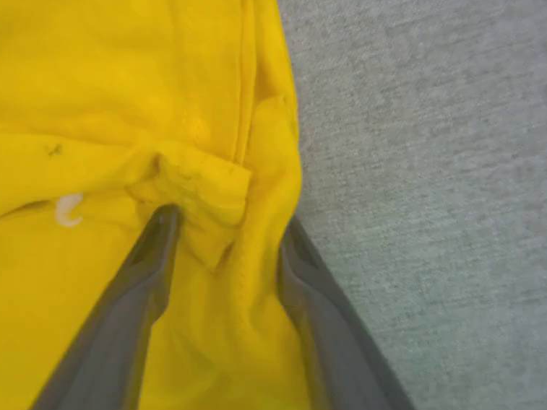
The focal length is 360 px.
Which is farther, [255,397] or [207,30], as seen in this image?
[255,397]

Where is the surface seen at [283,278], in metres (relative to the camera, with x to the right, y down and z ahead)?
(0.002, 0.017, 0.086)

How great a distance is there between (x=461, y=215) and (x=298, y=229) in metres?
0.039

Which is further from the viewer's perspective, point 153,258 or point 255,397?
point 255,397

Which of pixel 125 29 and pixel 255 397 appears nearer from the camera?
pixel 125 29

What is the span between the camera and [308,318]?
0.076 metres

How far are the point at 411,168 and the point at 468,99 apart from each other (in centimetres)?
2.1

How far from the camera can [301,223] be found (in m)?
0.097

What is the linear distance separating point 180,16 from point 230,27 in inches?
0.52

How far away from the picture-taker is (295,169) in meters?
0.092

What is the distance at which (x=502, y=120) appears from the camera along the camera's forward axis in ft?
0.302

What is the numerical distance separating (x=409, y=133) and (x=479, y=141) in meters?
0.016

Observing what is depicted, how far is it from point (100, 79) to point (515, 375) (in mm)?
132

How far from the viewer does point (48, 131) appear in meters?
0.097

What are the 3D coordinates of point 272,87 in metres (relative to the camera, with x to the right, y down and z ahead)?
(0.000, -0.031, 0.095)

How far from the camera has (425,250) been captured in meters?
0.096

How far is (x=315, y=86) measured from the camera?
3.67 inches

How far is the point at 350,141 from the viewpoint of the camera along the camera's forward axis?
0.094 metres

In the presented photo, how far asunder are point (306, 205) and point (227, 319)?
3.6 cm

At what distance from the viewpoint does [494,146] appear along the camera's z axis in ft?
0.304

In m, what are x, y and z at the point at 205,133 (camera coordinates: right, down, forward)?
(-0.018, -0.020, 0.095)
